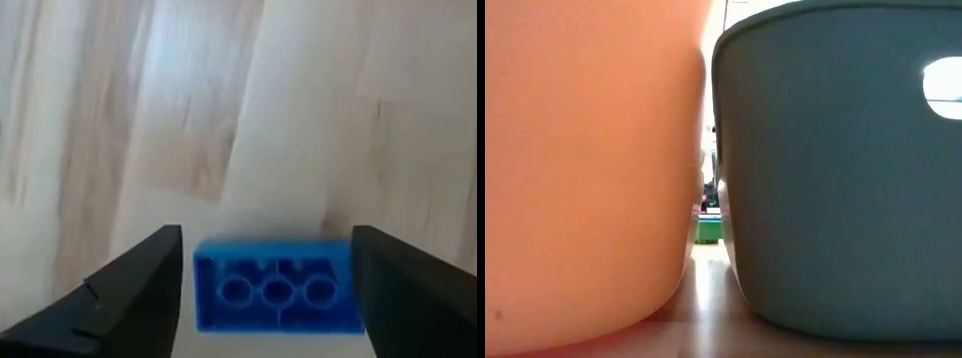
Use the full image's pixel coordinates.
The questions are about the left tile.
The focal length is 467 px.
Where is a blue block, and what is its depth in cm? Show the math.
Location: (275, 291)
Endpoints: (278, 242), (278, 332)
Size in the image = 332 - 242 = 90 px
Real size ~ 3.5 cm
Depth = focal length * real size / size in the image = 467 * 3.5 / 90 = 18.2 cm
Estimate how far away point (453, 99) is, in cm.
17.7
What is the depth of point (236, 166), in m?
0.192
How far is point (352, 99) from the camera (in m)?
0.182
